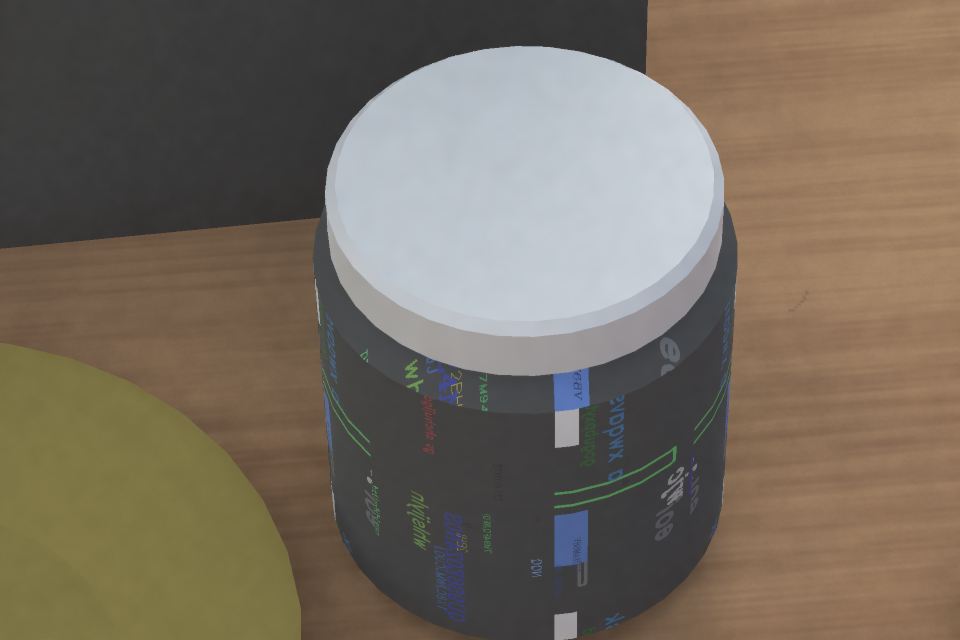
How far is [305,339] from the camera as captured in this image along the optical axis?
2.408 feet

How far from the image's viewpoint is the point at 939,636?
26.72 inches

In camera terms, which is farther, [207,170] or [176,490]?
[207,170]

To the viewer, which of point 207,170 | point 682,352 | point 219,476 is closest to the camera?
point 682,352

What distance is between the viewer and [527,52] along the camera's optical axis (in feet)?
2.138

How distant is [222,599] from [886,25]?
232 millimetres

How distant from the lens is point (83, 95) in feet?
2.363

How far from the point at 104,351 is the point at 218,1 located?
0.275 feet

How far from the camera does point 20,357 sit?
708mm

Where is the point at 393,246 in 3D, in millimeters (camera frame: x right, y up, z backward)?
(-16, 14, -618)

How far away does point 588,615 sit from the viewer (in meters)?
0.668

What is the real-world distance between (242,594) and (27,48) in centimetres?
12.9

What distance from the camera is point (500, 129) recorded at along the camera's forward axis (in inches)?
25.11

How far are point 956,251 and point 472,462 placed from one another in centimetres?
16.5

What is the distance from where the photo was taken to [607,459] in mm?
632

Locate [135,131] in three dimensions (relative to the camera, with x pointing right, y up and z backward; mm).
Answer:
(-75, 41, -730)

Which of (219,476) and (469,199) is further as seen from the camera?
(219,476)
